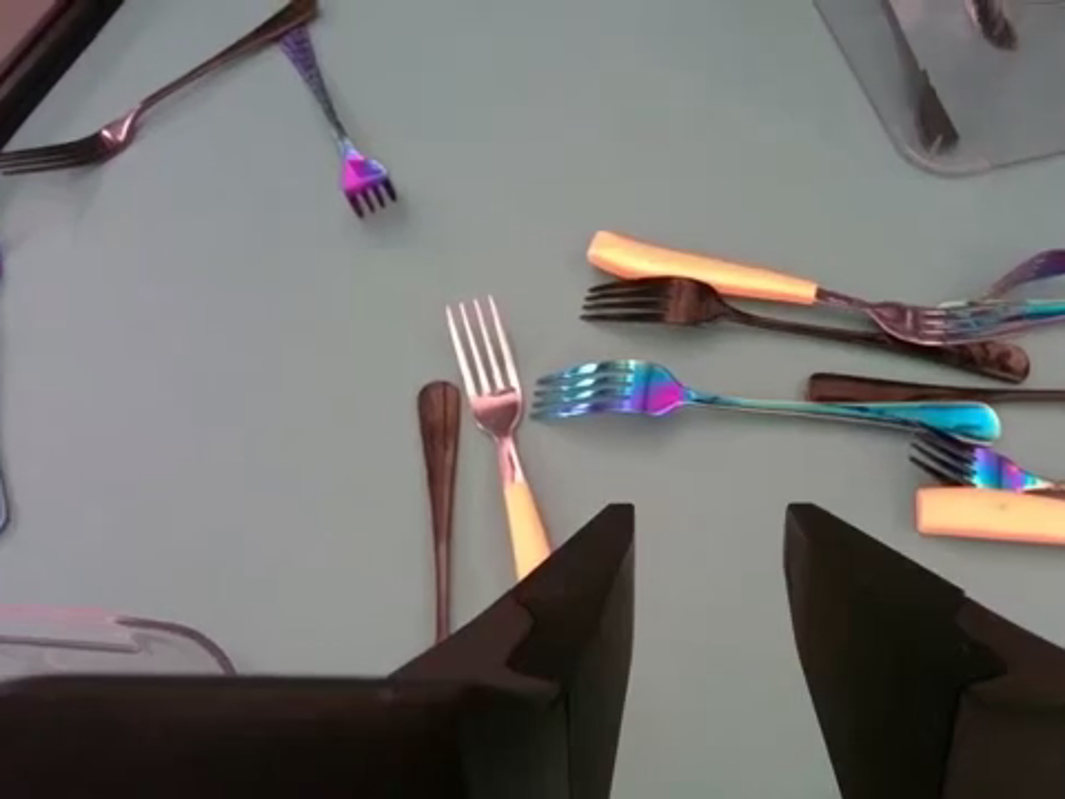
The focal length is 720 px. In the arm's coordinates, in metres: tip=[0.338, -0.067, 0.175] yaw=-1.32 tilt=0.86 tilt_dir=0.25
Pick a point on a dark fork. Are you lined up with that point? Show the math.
Dark fork: at (440, 500)
Going straight down, the gripper lands at: (673, 693)
Error right in the image ≈ -0.096 m
Error up in the image ≈ 0.075 m
Image right, in the arm's axes = (cos(yaw), sin(yaw)) = (cos(-1.32), sin(-1.32)) = (0.248, -0.969)
Image up, in the arm's axes = (-sin(yaw), cos(yaw)) = (0.969, 0.248)
Move = error right × image right + error up × image up = -0.096 × (0.248, -0.969) + 0.075 × (0.969, 0.248) = (0.049, 0.112) m
Goal = tip + move = (0.338, -0.067) + (0.049, 0.112) = (0.387, 0.045) m
Distance to move = √(0.049² + 0.112²) = 0.122 m
Lined up (within 0.02 m)? 0.122 ≥ 0.02, so no
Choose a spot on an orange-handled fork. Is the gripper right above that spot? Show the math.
Orange-handled fork: at (506, 453)
Going straight down, the gripper lands at: (673, 693)
Error right in the image ≈ -0.070 m
Error up in the image ≈ 0.096 m
Image right, in the arm's axes = (cos(yaw), sin(yaw)) = (cos(-1.32), sin(-1.32)) = (0.248, -0.969)
Image up, in the arm's axes = (-sin(yaw), cos(yaw)) = (0.969, 0.248)
Move = error right × image right + error up × image up = -0.070 × (0.248, -0.969) + 0.096 × (0.969, 0.248) = (0.076, 0.092) m
Goal = tip + move = (0.338, -0.067) + (0.076, 0.092) = (0.414, 0.025) m
Distance to move = √(0.076² + 0.092²) = 0.119 m
Lined up (within 0.02 m)? 0.119 ≥ 0.02, so no
